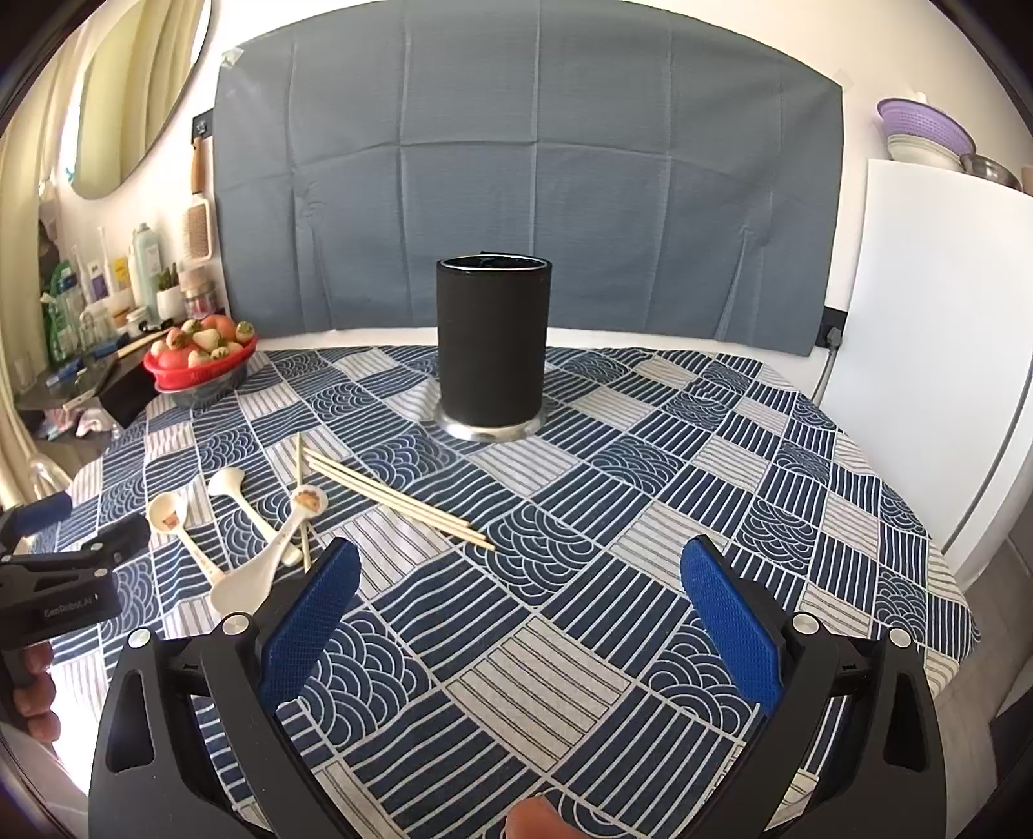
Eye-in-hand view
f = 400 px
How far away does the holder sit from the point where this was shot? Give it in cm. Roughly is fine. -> Around 33 cm
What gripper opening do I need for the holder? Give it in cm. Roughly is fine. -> Around 10 cm
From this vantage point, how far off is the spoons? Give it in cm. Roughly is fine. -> Around 27 cm
